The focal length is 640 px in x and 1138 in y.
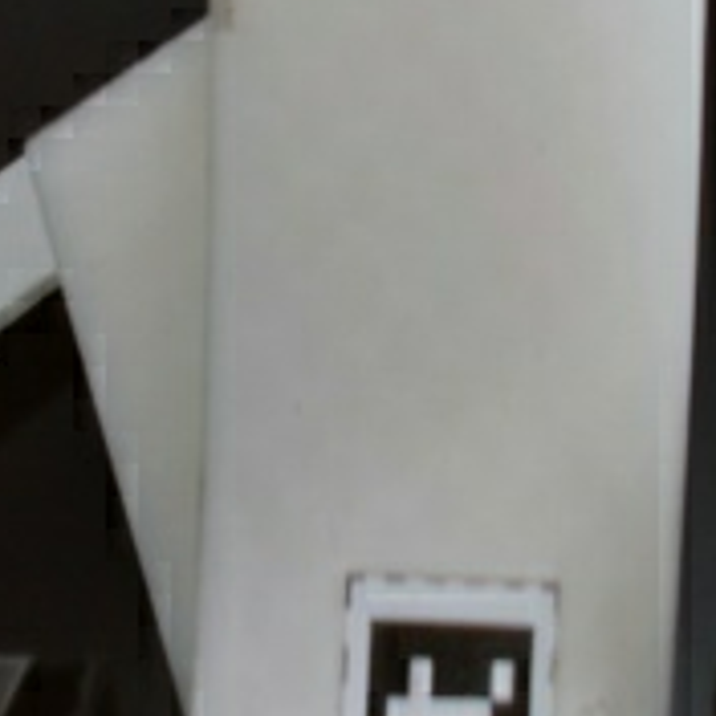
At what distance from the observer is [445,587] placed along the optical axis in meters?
0.077

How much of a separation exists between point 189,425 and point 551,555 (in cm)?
5.3

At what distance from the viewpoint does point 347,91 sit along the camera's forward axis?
0.074 meters

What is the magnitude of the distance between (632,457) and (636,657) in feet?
0.046

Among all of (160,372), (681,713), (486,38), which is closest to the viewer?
(486,38)

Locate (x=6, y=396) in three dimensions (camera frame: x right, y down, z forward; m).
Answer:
(-0.116, 0.007, 0.215)

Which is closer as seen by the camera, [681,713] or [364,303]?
[364,303]

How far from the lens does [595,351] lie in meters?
0.077

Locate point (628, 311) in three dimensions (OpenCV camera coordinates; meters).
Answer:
(0.033, -0.003, 0.077)

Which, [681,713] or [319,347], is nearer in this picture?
[319,347]

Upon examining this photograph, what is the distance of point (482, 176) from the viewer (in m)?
0.075

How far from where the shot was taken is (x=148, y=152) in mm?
96

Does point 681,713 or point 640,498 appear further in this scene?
point 681,713

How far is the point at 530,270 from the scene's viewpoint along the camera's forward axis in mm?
76

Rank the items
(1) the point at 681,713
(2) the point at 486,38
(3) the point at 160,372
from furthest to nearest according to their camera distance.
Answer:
(1) the point at 681,713 → (3) the point at 160,372 → (2) the point at 486,38

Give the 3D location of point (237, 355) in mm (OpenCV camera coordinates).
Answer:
(-14, 0, 75)

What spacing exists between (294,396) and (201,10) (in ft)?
0.554

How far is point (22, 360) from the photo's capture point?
21.6cm

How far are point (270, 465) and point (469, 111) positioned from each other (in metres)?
0.033

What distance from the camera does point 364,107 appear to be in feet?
0.243

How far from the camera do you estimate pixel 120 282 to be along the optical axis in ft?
0.316
